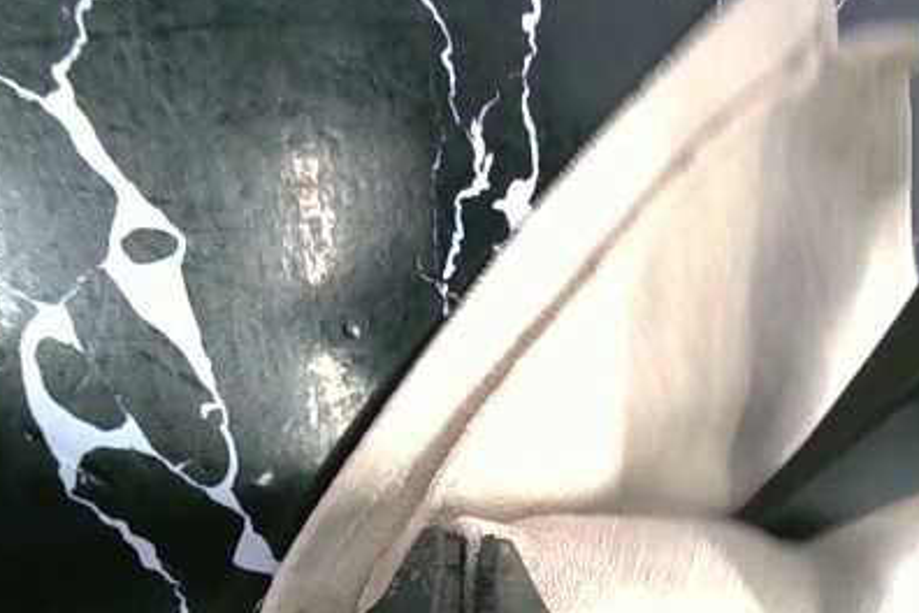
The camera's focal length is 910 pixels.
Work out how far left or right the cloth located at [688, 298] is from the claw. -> 4.5 cm to the right
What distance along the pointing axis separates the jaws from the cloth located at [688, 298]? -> 6.8 cm
